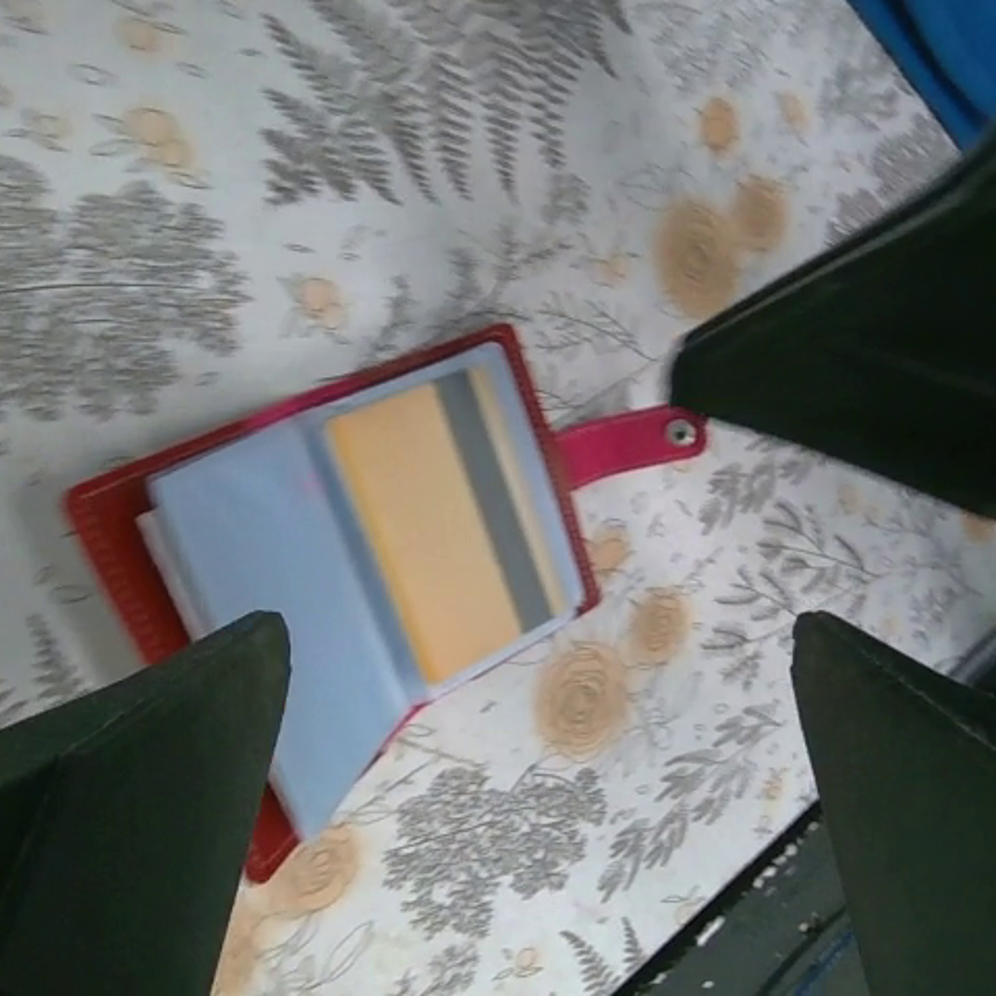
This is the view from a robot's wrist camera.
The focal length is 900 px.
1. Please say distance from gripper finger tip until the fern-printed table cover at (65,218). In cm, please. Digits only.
17.2
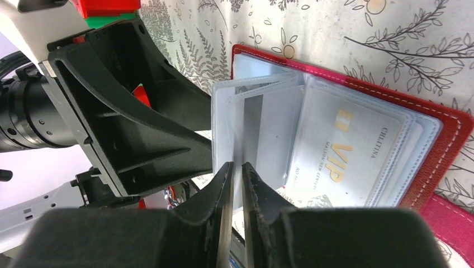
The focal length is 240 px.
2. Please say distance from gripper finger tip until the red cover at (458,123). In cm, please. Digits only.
10.8
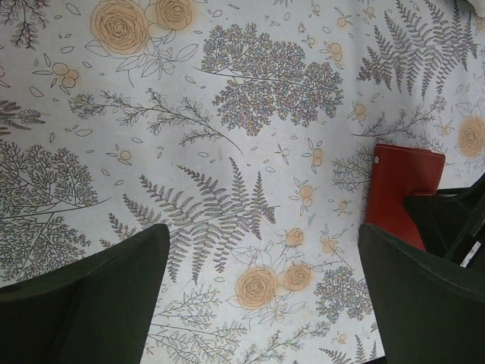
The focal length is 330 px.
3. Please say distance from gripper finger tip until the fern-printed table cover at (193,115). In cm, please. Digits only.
14.5
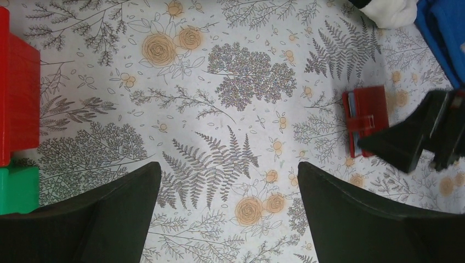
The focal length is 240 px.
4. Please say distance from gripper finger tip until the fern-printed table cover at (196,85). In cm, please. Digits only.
17.4
